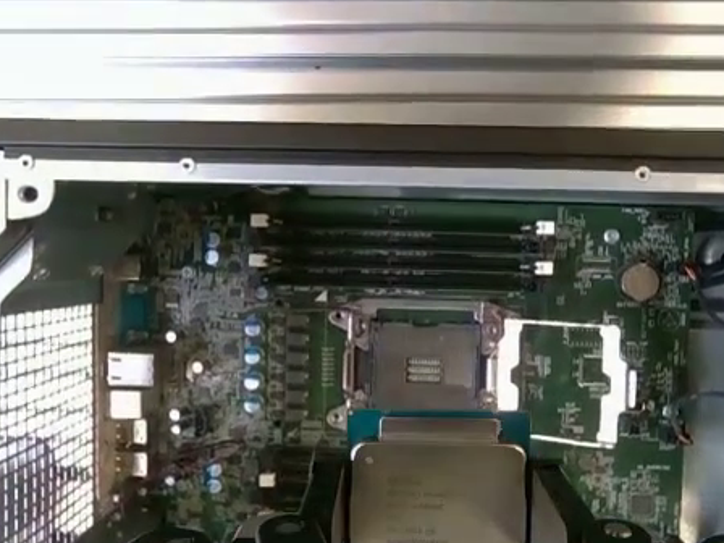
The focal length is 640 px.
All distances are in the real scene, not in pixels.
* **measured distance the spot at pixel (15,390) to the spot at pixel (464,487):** 18.9 cm.
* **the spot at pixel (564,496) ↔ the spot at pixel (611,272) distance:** 22.9 cm.
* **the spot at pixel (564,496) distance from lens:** 13.3 cm.
